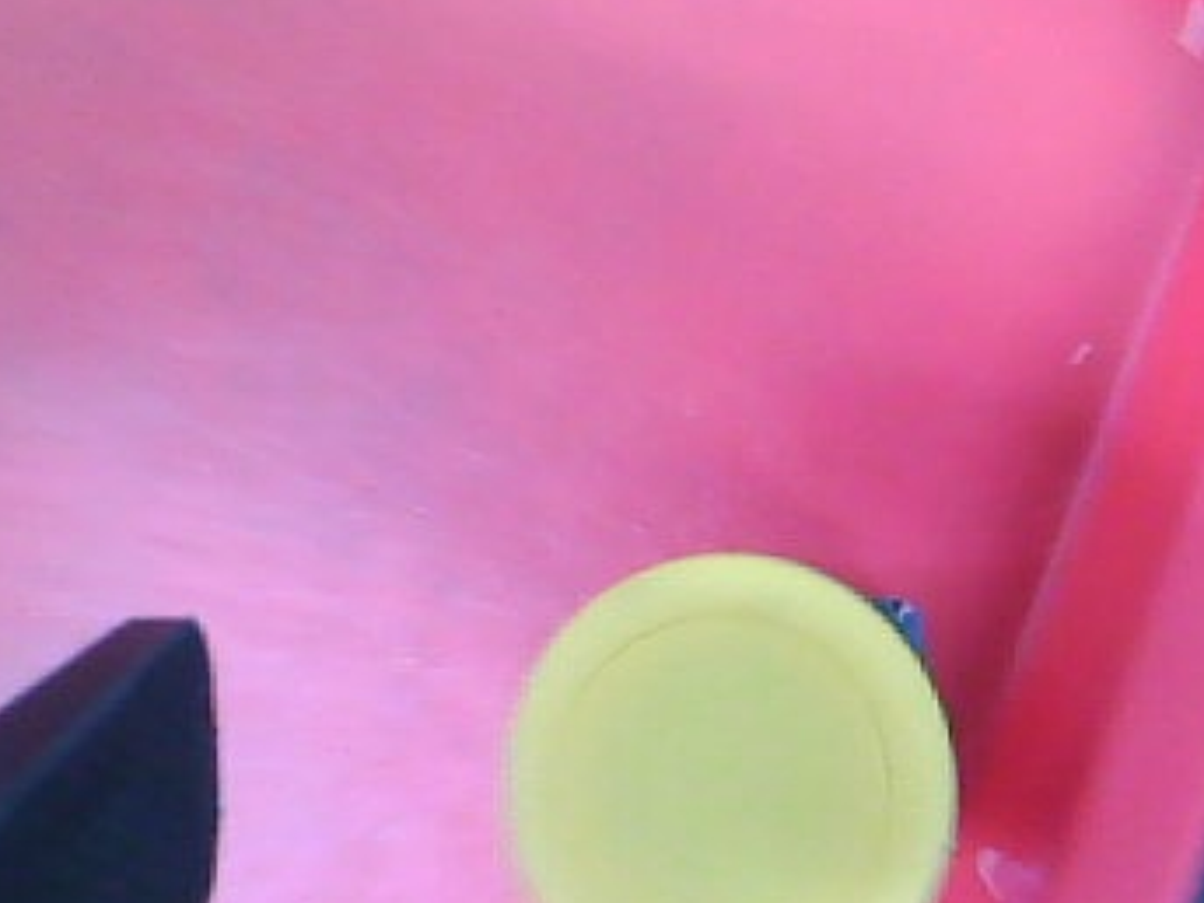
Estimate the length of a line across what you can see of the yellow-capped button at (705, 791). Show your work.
Physical size ≈ 3.7 cm
Edges: (512, 791), (953, 791)
Apparent size = 953 - 512 = 441 px
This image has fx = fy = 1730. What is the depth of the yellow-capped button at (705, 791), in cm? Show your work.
Distance from the camera = focal length × physical size / apparent size = 1730 × 3.7 / 441 = 14.5 cm
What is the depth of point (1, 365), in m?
0.238
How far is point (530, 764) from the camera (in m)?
0.145
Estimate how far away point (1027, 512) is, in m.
0.225
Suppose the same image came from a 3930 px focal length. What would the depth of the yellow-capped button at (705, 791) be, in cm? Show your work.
Distance from the camera = focal length × physical size / apparent size = 3930 × 3.7 / 441 = 33.0 cm
